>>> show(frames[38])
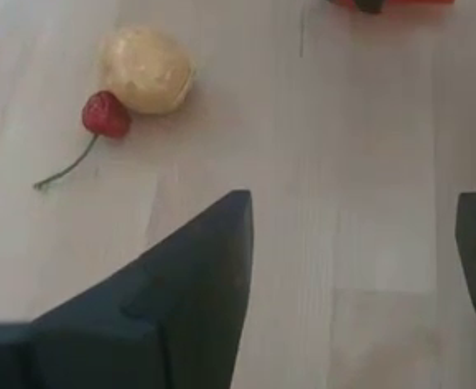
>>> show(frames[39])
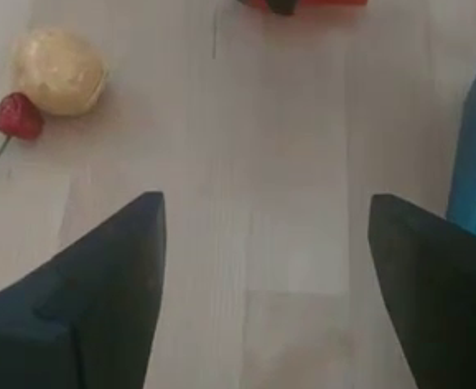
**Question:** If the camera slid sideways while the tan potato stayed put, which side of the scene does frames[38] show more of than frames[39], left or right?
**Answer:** left

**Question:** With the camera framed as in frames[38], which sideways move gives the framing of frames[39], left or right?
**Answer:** right

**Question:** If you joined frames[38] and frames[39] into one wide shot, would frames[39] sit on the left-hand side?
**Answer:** no

